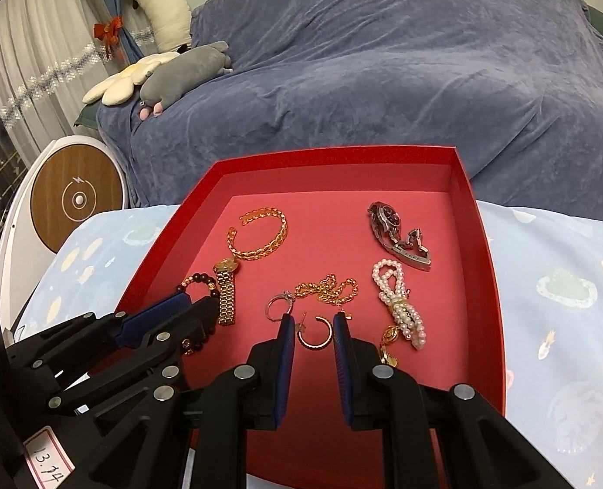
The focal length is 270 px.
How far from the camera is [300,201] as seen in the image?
0.869ft

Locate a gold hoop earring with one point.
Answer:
[316, 332]

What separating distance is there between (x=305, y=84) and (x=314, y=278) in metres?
0.612

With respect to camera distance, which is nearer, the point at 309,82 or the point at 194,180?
the point at 309,82

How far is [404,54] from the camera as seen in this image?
2.027 ft

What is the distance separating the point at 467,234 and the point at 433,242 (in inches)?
1.32

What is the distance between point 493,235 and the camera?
176mm

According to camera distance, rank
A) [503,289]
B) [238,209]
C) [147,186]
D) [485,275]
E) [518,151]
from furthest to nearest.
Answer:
[147,186]
[518,151]
[238,209]
[503,289]
[485,275]

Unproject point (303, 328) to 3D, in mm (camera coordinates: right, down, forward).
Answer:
(1, 57, 174)

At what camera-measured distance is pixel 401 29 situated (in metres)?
0.660

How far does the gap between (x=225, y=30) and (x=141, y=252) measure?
51.56 inches

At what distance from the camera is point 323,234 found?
0.228 metres

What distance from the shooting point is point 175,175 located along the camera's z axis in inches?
35.46

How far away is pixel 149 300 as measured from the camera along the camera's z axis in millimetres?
193

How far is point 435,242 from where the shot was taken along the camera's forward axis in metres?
0.192

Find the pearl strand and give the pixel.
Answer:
[402, 306]

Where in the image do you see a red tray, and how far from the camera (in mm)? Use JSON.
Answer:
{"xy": [482, 246], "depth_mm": 130}

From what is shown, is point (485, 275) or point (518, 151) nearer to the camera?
point (485, 275)

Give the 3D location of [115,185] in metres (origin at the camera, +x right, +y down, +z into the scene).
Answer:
(-0.799, -0.255, 0.931)

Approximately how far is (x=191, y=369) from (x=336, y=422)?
111 millimetres
